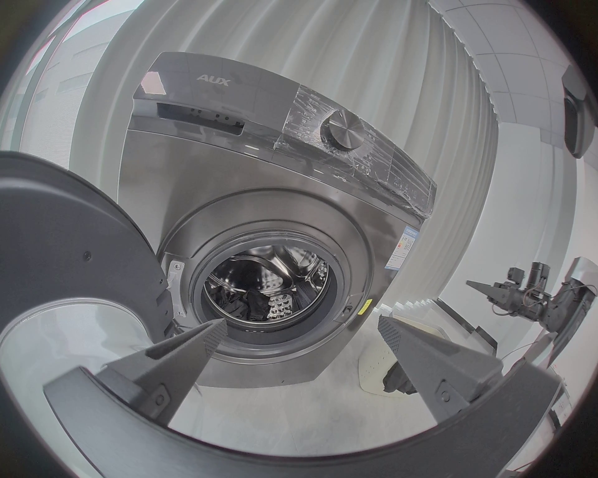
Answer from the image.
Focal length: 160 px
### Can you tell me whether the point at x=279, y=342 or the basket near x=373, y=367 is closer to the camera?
The point at x=279, y=342.

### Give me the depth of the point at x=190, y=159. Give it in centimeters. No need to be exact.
17 centimeters.

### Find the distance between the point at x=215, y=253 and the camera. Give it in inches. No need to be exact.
9 inches.

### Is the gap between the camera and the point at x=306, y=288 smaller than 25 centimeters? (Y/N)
N.

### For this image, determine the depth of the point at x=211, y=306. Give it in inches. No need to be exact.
13 inches.

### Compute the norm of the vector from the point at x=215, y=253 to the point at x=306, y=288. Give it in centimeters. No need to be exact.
45 centimeters.

